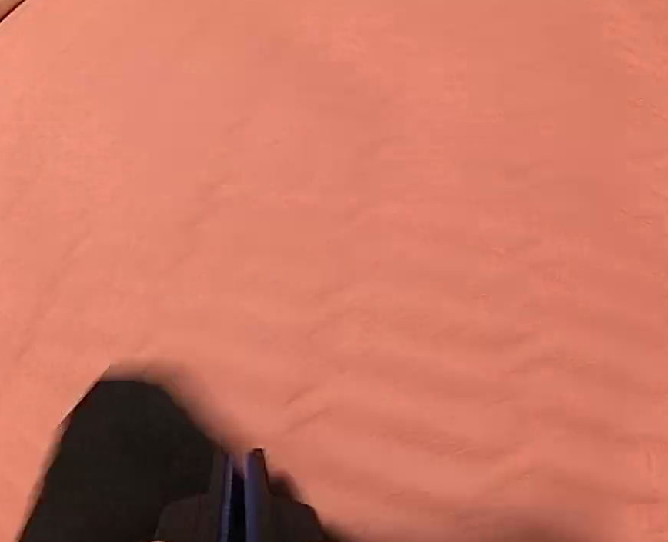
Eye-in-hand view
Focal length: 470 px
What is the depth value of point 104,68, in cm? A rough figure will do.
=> It's roughly 24 cm from the lens.
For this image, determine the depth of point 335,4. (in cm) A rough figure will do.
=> Approximately 23 cm.
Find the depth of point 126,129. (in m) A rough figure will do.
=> About 0.20 m.
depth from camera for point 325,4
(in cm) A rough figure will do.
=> Roughly 24 cm from the viewpoint.
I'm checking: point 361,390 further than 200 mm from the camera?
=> no
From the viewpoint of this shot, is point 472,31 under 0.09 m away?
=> no
